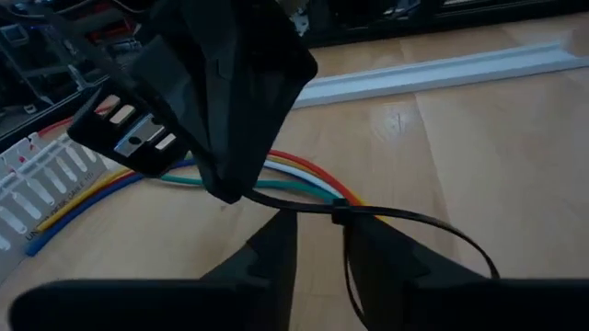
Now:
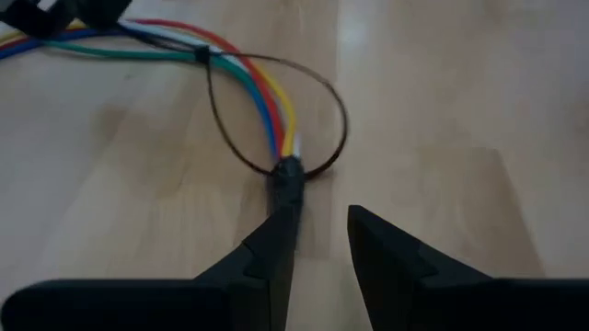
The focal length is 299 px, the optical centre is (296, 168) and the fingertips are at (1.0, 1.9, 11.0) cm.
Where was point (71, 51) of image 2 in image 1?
[170, 182]
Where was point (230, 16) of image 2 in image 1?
[324, 146]
